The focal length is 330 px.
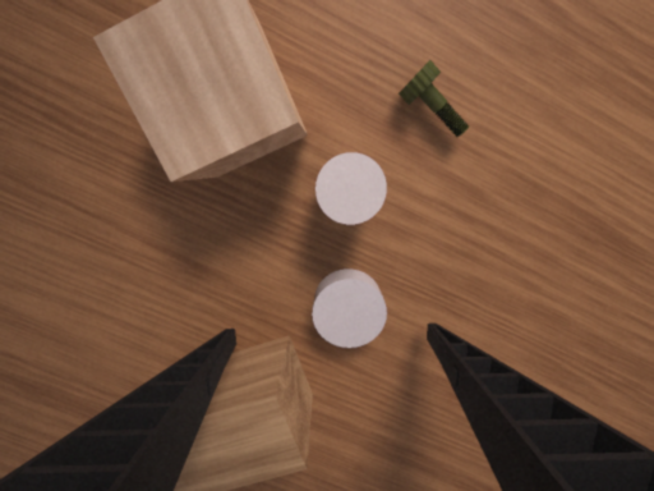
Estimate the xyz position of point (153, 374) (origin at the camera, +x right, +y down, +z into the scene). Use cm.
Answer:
(-8.0, 5.9, 15.2)

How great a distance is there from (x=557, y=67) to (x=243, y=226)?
13.3cm

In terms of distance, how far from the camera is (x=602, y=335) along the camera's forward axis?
5.72 inches

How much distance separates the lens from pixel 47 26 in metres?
0.118

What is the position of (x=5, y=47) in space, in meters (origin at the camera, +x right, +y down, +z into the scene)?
(-0.118, -0.072, 0.120)

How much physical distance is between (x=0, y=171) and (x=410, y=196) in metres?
0.164

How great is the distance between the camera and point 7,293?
0.143 meters

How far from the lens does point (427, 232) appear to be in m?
0.135

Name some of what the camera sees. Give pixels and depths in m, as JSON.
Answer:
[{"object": "block", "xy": [253, 422], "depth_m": 0.111}, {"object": "cap", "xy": [349, 308], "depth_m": 0.129}, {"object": "bolt", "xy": [433, 99], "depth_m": 0.114}, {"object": "cube", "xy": [202, 85], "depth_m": 0.086}, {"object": "cylinder", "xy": [350, 188], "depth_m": 0.101}]

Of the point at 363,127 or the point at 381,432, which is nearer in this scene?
the point at 363,127

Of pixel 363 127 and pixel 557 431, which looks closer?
pixel 557 431

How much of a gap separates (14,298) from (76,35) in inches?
4.41

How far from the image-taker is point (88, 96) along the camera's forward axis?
12.4 cm

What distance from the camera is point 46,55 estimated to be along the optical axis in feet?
0.395

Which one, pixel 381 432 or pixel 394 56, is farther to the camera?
pixel 381 432

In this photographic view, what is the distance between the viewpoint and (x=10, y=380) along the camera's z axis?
6.03 inches

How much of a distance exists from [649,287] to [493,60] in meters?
0.116

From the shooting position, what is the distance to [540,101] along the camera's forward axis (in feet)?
0.403
